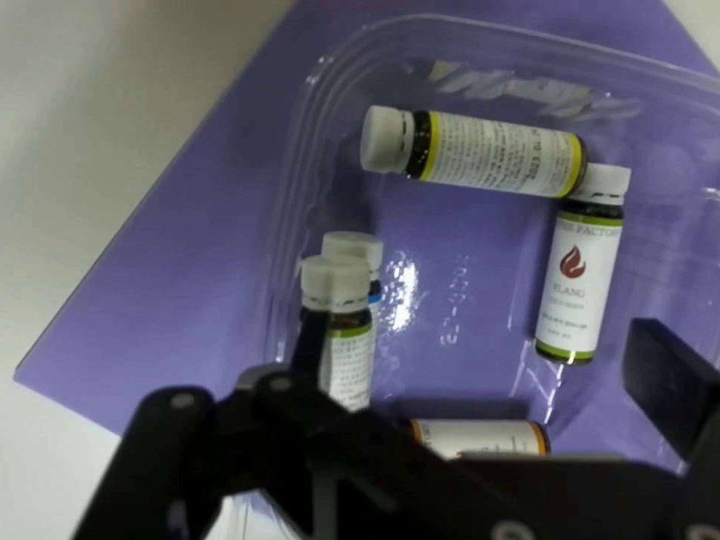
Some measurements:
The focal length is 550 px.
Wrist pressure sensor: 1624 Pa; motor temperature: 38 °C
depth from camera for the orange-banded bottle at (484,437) 222 mm
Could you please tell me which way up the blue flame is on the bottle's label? The flame on the label is actually red, not blue, and its tip points towards the bottle's cap.
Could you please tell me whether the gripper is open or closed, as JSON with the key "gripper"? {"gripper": "open"}
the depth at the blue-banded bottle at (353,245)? 194 mm
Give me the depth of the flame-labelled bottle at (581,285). 213 mm
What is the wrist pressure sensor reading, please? 1624 Pa
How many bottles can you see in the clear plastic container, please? There are five bottles in view in the container.
